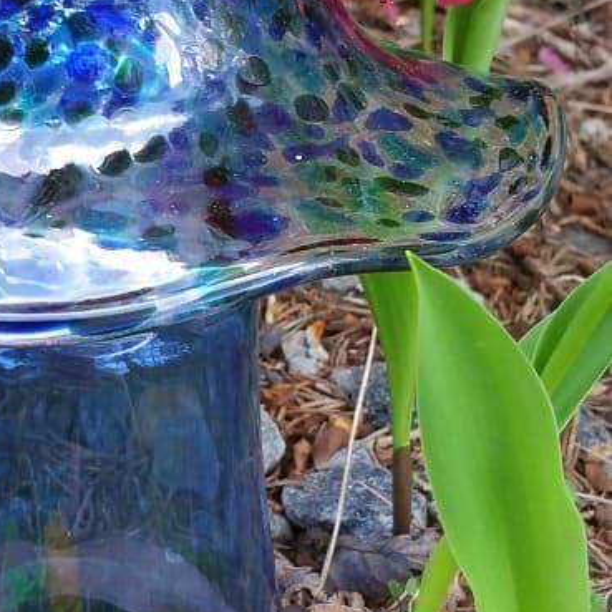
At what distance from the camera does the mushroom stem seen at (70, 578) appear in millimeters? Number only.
694
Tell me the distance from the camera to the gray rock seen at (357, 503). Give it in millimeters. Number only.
855
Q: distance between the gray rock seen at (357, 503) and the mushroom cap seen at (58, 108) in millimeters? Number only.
302
